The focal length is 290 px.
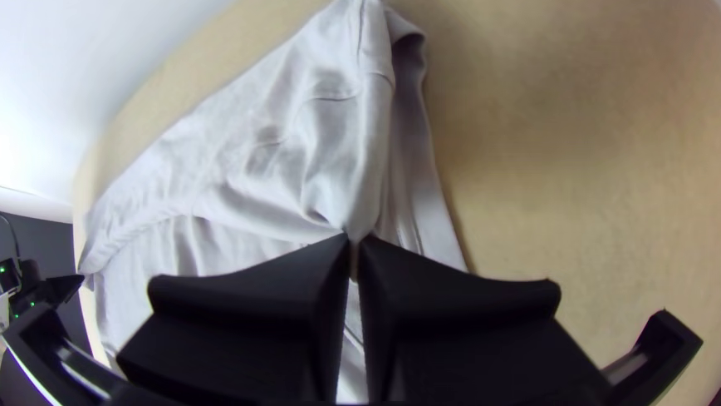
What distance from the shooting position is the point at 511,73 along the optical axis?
122 millimetres

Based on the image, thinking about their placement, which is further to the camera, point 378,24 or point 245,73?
point 245,73

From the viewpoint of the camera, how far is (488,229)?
12.6 centimetres

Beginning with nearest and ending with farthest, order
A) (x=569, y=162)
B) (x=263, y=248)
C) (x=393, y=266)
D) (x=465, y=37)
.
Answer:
1. (x=393, y=266)
2. (x=569, y=162)
3. (x=465, y=37)
4. (x=263, y=248)

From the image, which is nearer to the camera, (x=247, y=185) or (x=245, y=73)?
(x=247, y=185)

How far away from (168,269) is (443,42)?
27.6 centimetres

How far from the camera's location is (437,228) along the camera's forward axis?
13.1 cm

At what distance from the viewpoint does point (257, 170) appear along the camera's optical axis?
151 millimetres

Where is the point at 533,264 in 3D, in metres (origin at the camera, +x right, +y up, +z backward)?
(0.082, -0.032, -0.116)

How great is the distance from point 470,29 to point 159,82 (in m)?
0.346

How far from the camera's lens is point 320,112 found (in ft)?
0.409

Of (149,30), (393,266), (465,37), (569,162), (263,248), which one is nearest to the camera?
(393,266)

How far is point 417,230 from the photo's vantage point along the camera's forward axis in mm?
132

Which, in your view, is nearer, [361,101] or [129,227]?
[361,101]

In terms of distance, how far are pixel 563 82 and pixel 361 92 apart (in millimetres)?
107

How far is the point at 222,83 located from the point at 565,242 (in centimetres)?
26.6

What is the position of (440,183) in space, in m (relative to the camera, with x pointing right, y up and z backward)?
(0.039, 0.009, -0.135)

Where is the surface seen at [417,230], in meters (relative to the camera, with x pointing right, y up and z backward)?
(0.027, -0.013, -0.132)

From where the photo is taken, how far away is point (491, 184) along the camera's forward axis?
0.126 m

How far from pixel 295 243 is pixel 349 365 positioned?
0.249ft

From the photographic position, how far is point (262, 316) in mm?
38

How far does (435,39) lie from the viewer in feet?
0.455

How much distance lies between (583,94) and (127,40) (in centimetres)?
46.3
